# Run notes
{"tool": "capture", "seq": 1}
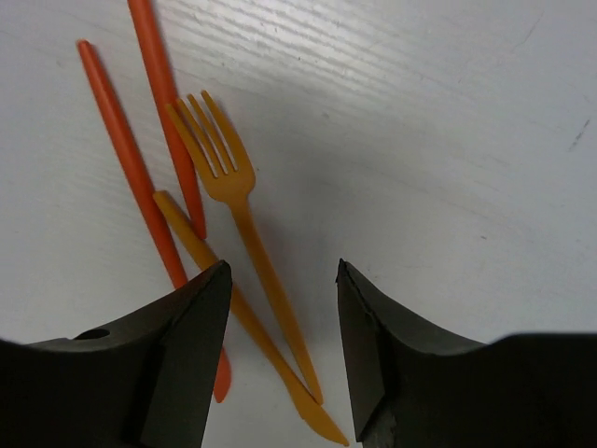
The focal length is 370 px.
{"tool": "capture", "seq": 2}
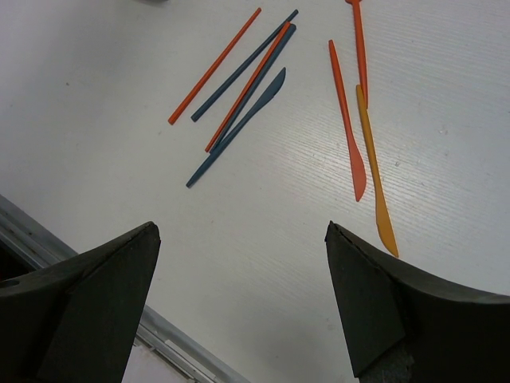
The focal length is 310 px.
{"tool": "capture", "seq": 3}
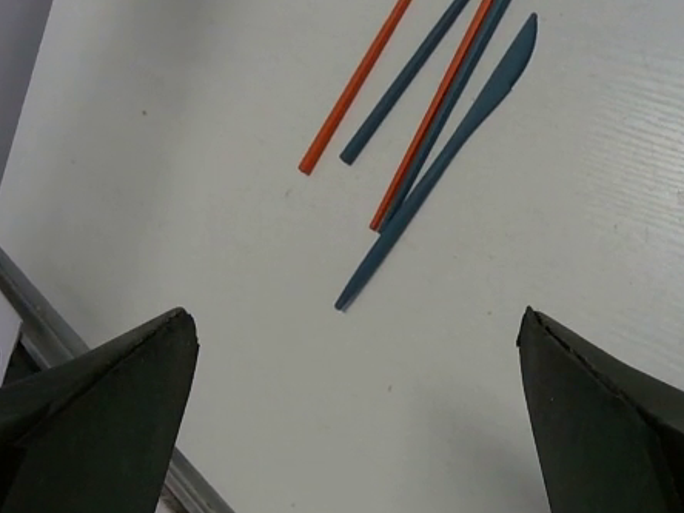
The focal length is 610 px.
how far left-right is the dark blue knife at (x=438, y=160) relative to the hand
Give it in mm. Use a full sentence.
Measured sideways from the fingers, the position of the dark blue knife at (x=438, y=160) is 35 millimeters right.
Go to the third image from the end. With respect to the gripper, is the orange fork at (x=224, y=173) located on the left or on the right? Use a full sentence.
The side of the gripper that the orange fork at (x=224, y=173) is on is the left.
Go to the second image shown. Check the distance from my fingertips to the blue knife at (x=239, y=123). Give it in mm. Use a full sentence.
Distance from the claw tips to the blue knife at (x=239, y=123) is estimated at 256 millimeters.
